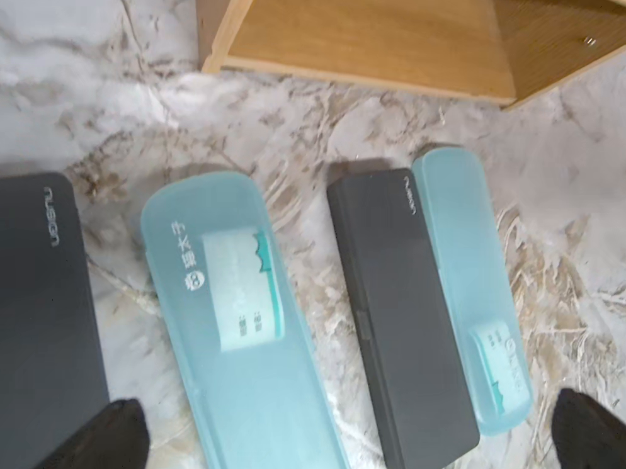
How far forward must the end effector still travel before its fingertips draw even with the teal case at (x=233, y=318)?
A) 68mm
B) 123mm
B) 123mm
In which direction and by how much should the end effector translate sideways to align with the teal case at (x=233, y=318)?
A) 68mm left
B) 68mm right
A) 68mm left
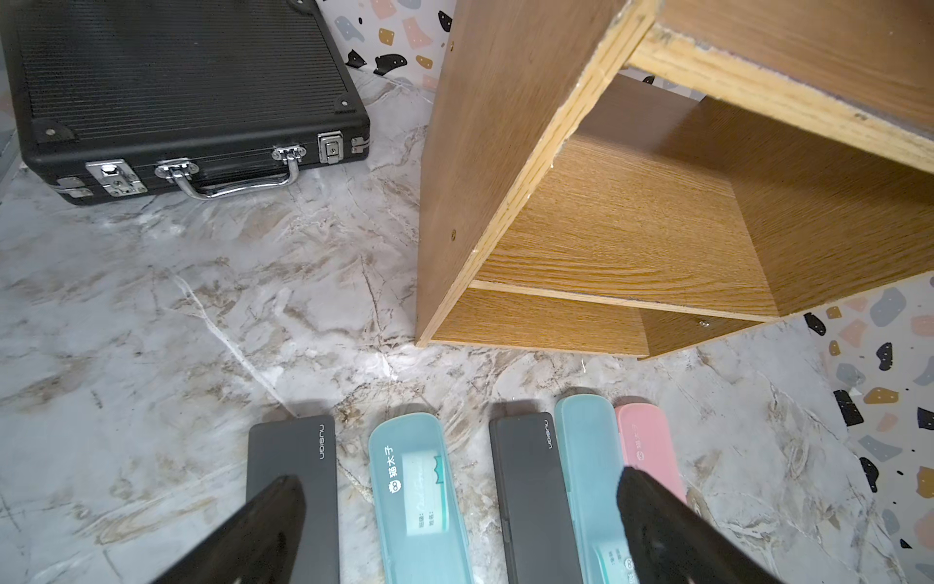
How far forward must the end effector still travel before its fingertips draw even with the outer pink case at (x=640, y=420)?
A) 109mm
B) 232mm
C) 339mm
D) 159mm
B) 232mm
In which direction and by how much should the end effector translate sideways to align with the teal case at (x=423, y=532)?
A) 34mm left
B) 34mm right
A) 34mm left
